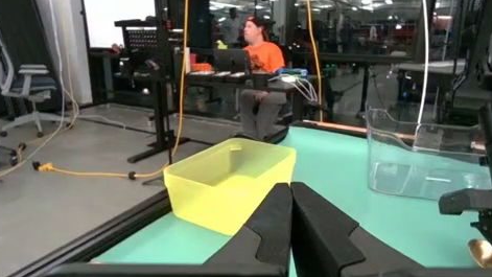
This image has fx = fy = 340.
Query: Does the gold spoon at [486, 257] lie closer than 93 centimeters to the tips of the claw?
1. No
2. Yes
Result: 2. Yes
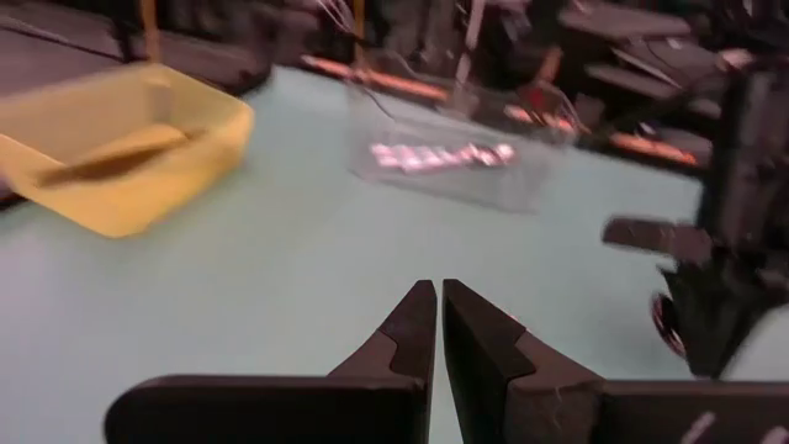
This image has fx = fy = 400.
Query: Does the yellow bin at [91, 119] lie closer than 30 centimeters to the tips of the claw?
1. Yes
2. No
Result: 2. No
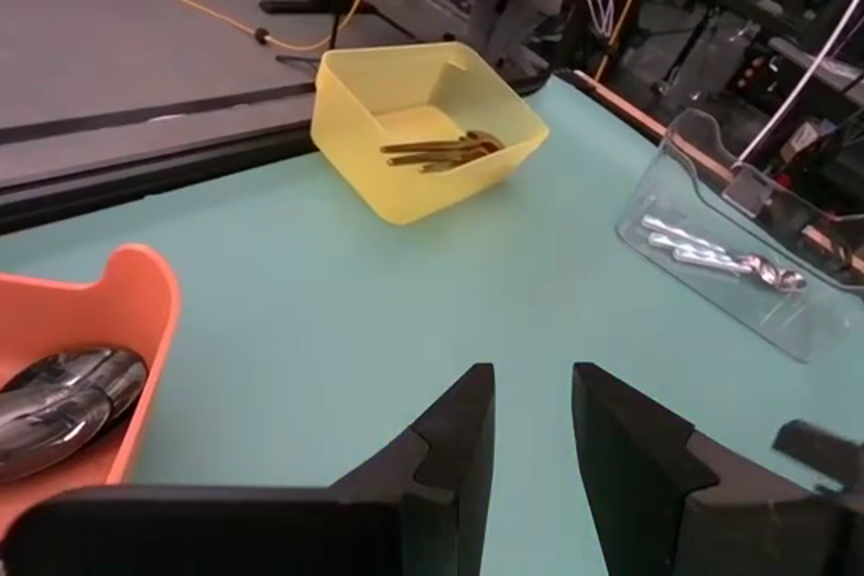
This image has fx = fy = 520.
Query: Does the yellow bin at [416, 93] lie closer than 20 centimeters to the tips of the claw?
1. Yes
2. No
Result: 2. No
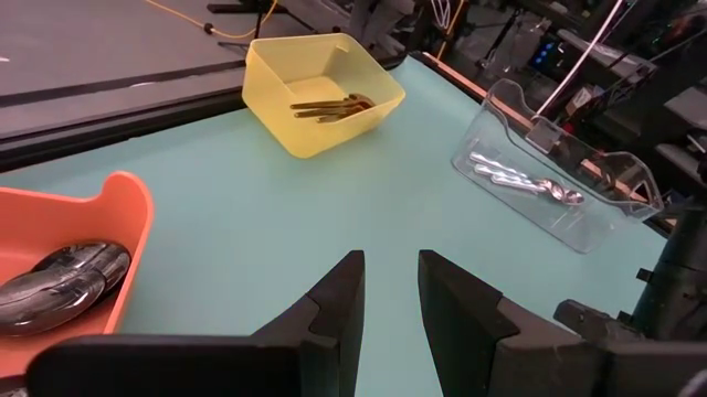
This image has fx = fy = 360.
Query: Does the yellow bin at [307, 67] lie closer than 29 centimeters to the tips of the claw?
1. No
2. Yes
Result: 1. No
